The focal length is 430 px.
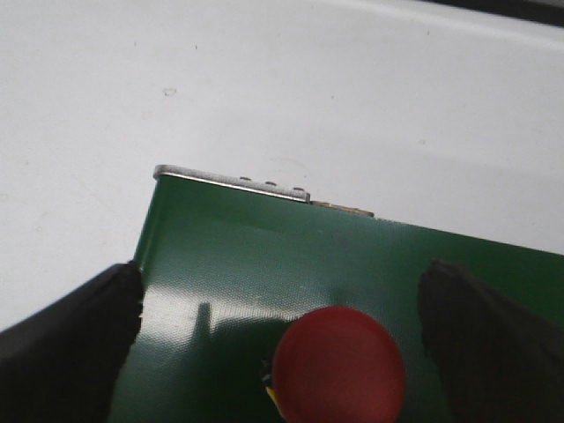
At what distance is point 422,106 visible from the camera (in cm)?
30.6

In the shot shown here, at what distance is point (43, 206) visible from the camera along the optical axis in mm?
277

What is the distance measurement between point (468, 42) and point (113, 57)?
0.262 m

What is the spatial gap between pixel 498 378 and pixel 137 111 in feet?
0.902

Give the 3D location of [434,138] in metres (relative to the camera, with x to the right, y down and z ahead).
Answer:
(0.104, -0.036, 0.296)

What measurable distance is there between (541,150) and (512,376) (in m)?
0.265

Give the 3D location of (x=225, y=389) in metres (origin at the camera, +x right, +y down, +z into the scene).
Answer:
(-0.025, 0.086, 0.188)

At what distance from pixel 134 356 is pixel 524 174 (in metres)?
0.258

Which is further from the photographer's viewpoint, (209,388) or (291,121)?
(291,121)

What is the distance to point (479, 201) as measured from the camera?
0.279 meters

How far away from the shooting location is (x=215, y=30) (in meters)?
0.322

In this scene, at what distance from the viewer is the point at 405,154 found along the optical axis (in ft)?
0.953

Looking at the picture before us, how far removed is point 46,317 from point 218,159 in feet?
0.695

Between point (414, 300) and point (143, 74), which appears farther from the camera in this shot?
point (143, 74)

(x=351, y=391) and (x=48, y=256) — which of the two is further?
(x=48, y=256)

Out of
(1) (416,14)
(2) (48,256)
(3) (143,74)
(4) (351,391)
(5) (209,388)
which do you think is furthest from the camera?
(1) (416,14)

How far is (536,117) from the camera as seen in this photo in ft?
1.004

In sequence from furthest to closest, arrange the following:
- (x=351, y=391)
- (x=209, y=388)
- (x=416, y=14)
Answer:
(x=416, y=14) → (x=209, y=388) → (x=351, y=391)

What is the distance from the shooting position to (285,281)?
0.667 ft

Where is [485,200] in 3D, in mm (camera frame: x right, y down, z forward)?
(130, 5, 279)

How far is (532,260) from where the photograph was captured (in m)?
0.209

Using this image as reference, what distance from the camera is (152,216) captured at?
211mm

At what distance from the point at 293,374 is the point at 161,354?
85mm
